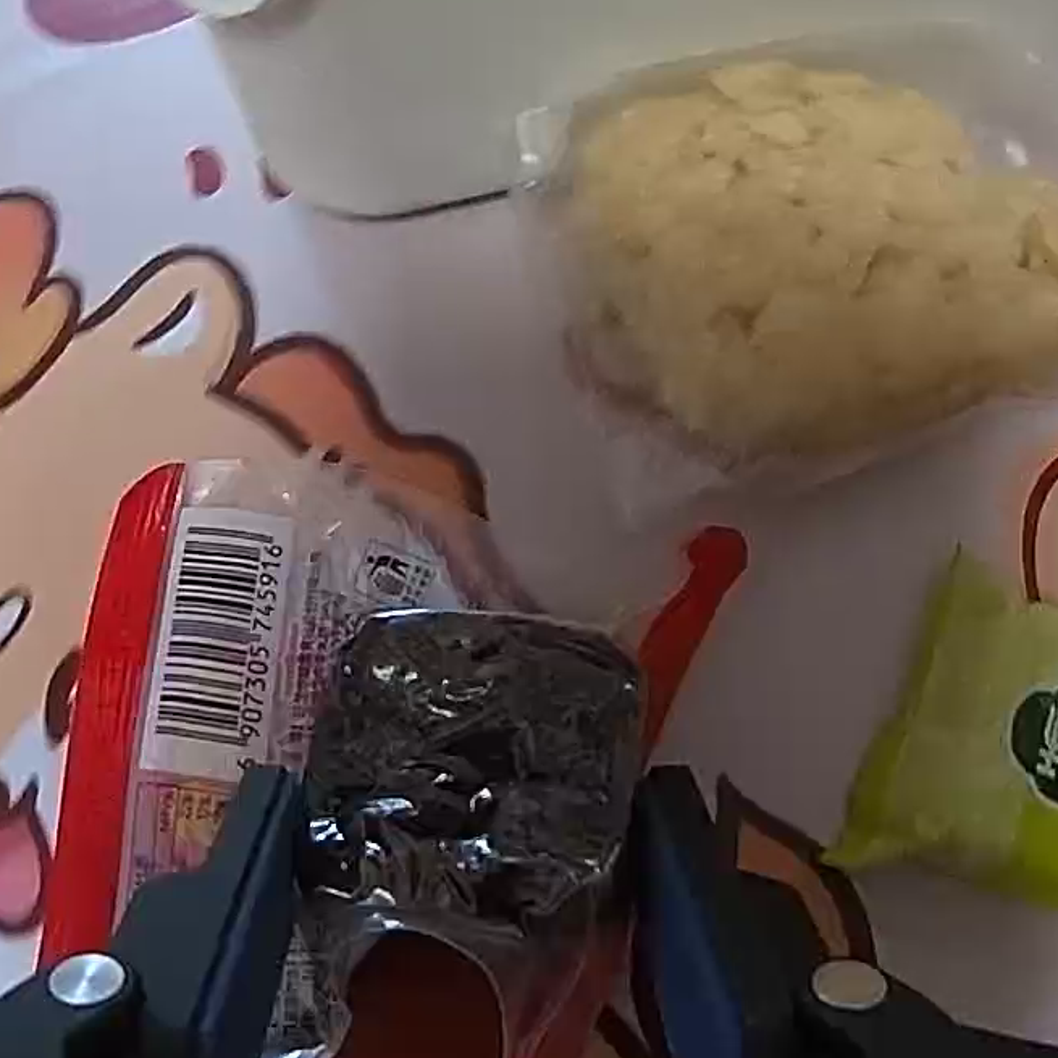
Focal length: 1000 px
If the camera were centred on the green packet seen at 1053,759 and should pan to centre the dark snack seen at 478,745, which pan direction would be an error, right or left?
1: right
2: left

1: right

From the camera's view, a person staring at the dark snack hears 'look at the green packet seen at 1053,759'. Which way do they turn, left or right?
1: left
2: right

2: right

